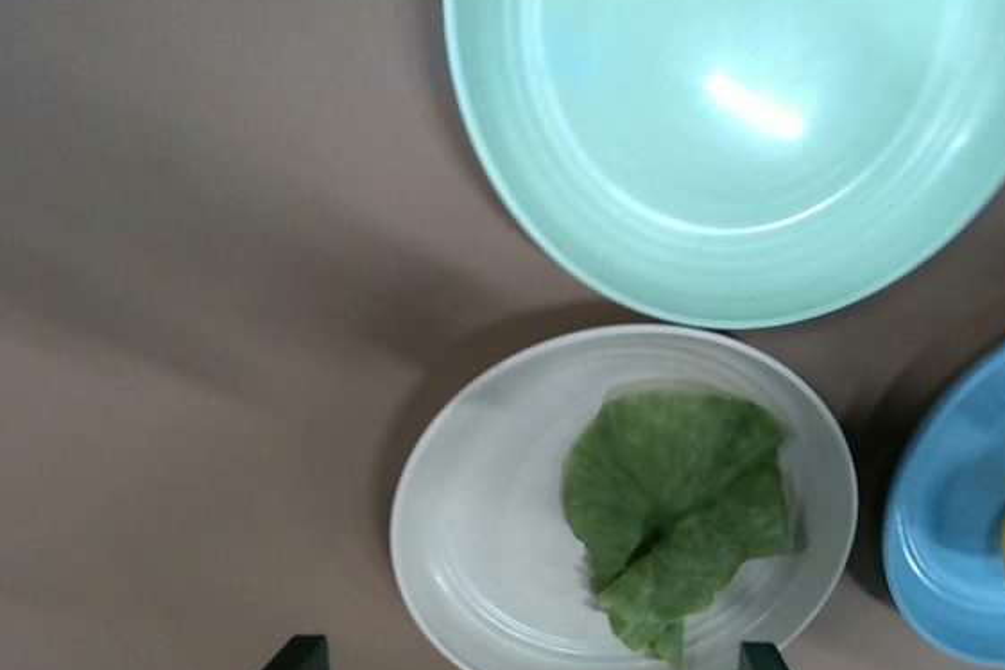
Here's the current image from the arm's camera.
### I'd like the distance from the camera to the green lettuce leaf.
29.0 centimetres

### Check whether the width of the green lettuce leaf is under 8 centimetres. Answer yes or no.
no

